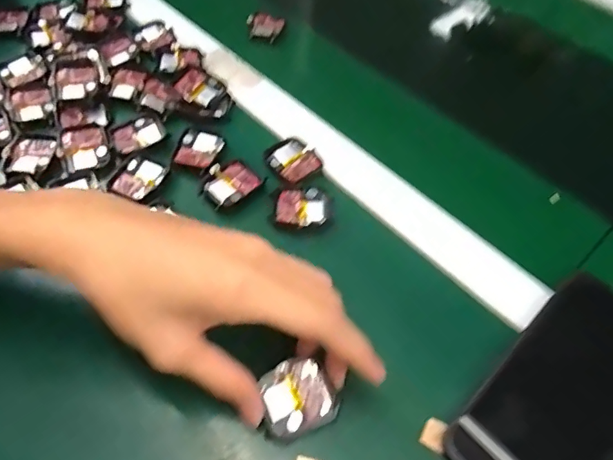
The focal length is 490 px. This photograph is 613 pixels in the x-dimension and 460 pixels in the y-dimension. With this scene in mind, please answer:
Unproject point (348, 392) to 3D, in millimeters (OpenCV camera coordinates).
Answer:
(26, 99, 297)

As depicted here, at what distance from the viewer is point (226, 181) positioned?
37.6 centimetres

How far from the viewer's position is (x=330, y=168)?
1.274 ft

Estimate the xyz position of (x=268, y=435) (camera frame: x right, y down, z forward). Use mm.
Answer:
(-21, 116, 275)

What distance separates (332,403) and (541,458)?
0.117 meters

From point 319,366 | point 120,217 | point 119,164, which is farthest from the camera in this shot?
point 119,164

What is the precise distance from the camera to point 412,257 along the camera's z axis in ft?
1.127

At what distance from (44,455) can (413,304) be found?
0.789 ft

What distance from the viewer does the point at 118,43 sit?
0.468 metres

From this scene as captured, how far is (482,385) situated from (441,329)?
0.041 meters

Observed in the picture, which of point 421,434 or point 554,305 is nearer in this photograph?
point 421,434

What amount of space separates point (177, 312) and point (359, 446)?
0.439ft

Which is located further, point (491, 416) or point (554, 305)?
point (554, 305)

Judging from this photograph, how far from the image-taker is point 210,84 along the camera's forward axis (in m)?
0.427

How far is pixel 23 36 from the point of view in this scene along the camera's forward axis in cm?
47.3

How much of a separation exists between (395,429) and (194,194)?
0.217 metres

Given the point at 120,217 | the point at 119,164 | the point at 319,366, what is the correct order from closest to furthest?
1. the point at 120,217
2. the point at 319,366
3. the point at 119,164

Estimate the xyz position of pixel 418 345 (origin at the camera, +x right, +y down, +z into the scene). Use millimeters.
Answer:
(71, 73, 309)

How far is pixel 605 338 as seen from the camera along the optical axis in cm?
30.7

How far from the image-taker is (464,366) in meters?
0.299

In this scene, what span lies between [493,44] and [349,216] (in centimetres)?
96.4

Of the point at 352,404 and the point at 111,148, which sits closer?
the point at 352,404

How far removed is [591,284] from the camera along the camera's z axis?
32.2 cm
